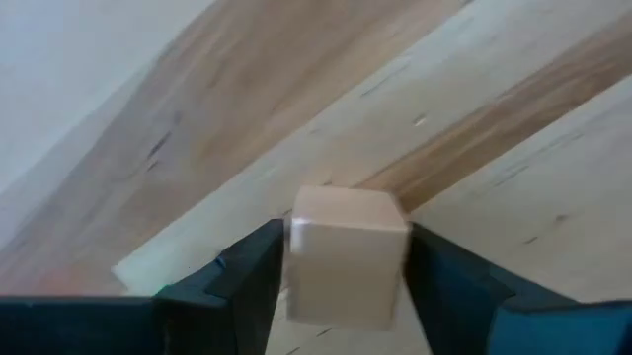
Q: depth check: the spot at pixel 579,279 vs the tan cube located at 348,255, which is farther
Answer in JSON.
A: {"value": "spot at pixel 579,279"}
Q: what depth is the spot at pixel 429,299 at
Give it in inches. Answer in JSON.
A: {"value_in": 3.3}
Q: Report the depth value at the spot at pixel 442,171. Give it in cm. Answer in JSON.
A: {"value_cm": 10.7}
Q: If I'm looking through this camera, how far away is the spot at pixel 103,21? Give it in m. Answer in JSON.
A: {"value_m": 0.099}
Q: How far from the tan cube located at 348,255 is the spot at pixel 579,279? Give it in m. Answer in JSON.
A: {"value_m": 0.095}
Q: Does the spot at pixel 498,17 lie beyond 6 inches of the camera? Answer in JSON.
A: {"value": false}
